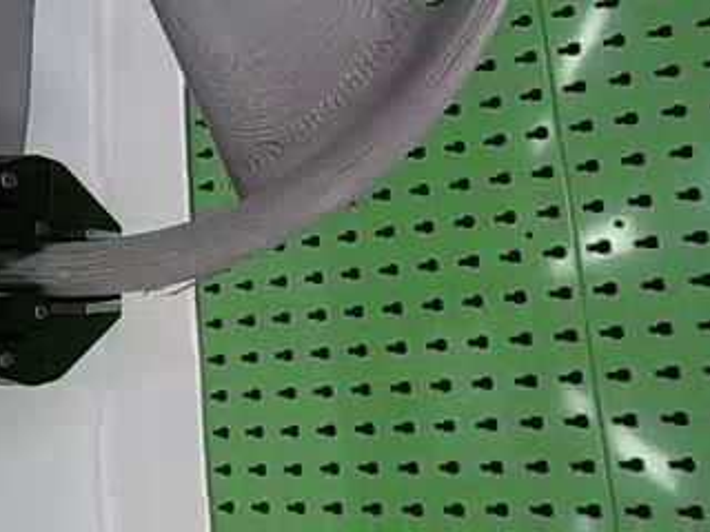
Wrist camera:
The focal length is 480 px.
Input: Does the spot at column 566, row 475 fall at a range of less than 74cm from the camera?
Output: yes
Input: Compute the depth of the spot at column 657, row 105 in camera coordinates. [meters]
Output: The depth of the spot at column 657, row 105 is 0.585m.
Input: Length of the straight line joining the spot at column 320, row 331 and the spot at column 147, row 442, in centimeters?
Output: The 3D distance between the spot at column 320, row 331 and the spot at column 147, row 442 comes to 24.5cm.
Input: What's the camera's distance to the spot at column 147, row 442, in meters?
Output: The camera is separated from the spot at column 147, row 442 by 0.516m.
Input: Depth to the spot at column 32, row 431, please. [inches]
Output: Relative to the camera, the spot at column 32, row 431 sits at a depth of 14.5in.
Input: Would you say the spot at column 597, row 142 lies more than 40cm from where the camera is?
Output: yes
